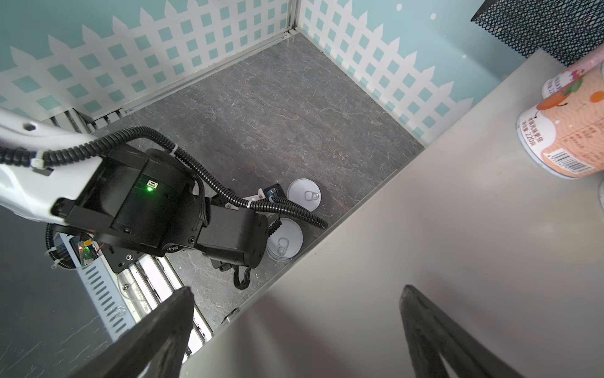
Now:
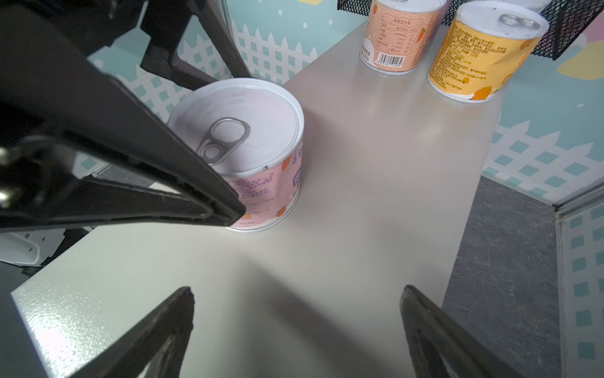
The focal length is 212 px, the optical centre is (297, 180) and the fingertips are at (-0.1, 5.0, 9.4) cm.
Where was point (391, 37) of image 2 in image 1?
[597, 143]
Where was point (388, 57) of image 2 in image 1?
[570, 160]
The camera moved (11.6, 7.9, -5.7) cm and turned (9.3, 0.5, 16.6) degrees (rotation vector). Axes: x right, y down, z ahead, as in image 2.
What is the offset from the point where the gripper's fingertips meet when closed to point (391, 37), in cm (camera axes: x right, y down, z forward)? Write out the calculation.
Match in image 1: (597, 143)
Lens distortion: small
With the camera's turn undone = (597, 143) rotated by (-9.3, -0.5, -16.6) degrees = (561, 99)
Parallax in x = 561 - 391 = 170 px
Pixels from centre = 561 - 297 = 264 px
Depth = (focal length * move right - pixels from centre * move ahead) / parallax = (212 * 11.6 - 264 * (-5.7)) / 170 = (2459.2 - (-1504.8)) / 170 = 3964 / 170 = 23.3 cm
Right of the camera: about 10.4 cm
Down from the camera: about -14.8 cm
Offset = (right, down, depth) - fingertips = (10.4, -14.8, 23.3) - (-0.1, 5.0, 9.4) = (10.5, -19.8, 13.9) cm
If I closed now, would that point be between the fingertips? no
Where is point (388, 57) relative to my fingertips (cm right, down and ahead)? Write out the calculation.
Match in image 1: (570, 160)
Lens distortion: small
With the camera's turn undone = (570, 160) rotated by (-9.3, -0.5, -16.6) degrees = (545, 120)
Parallax in x = 545 - 388 = 157 px
Pixels from centre = 545 - 297 = 248 px
Depth = (focal length * move right - pixels from centre * move ahead) / parallax = (212 * 11.6 - 248 * (-5.7)) / 157 = (2459.2 - (-1413.6)) / 157 = 3872.8 / 157 = 24.7 cm
Right of the camera: about 10.7 cm
Down from the camera: about -13.5 cm
Offset = (right, down, depth) - fingertips = (10.7, -13.5, 24.7) - (-0.1, 5.0, 9.4) = (10.8, -18.5, 15.3) cm
If I closed now, would that point be between the fingertips? no
